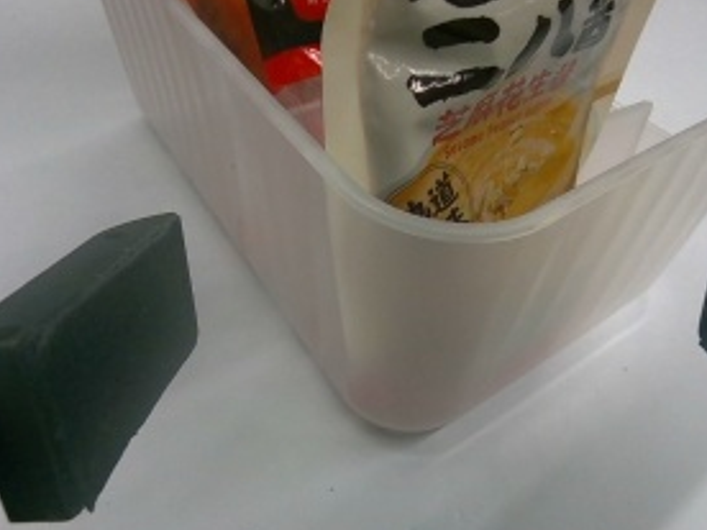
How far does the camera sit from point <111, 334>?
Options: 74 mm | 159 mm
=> 74 mm
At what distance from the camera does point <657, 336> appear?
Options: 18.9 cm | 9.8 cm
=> 18.9 cm
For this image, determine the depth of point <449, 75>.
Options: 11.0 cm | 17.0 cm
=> 11.0 cm
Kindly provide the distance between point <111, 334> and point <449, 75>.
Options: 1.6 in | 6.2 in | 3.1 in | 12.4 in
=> 3.1 in
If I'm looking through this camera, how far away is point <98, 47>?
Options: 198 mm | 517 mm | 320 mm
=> 320 mm
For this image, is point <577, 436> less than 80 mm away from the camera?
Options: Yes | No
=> No
